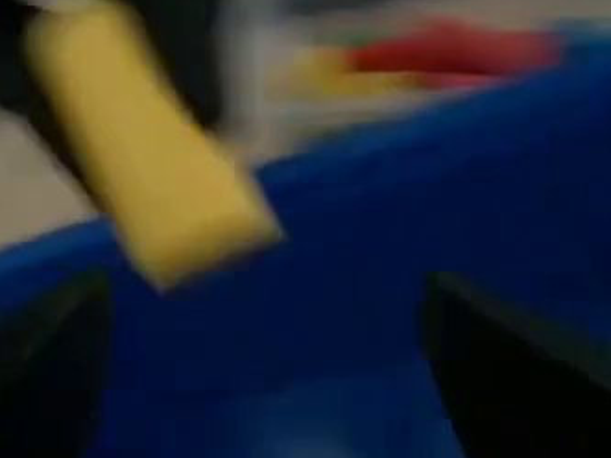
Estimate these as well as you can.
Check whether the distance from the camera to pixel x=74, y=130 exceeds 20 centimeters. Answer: no
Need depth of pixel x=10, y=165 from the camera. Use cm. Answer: 59.9 centimeters
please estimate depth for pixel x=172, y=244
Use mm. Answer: 117 millimeters
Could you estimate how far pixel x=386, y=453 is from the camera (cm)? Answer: 37.3 centimeters
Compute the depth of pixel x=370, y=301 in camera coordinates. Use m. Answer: 0.329 meters
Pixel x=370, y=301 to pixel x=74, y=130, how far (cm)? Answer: 22.9 centimeters
